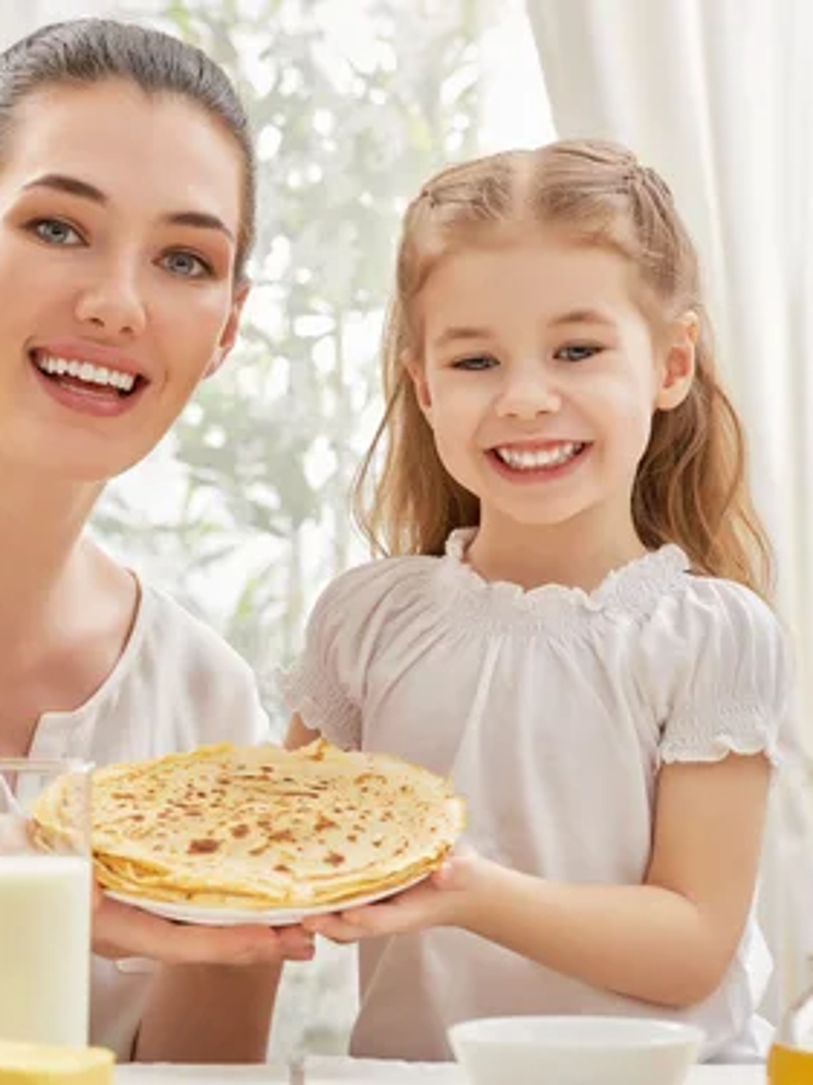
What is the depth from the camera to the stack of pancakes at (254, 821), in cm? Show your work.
Edges: (87, 837), (464, 827)
True span across the line of sight ≈ 16.9 cm
Apparent span = √((464 − 87)² + (837 − 827)²) = 377 px
Focal length ≈ 3850 px
Distance = focal length × true span ÷ apparent span = 3850 × 16.9 ÷ 377 = 172.6 cm
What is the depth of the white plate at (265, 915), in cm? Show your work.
Edges: (105, 895), (425, 877)
True span across the line of sight ≈ 13.6 cm
Apparent span = √((425 − 105)² + (895 − 877)²) = 321 px
Distance = focal length × true span ÷ apparent span = 3850 × 13.6 ÷ 321 = 163.1 cm
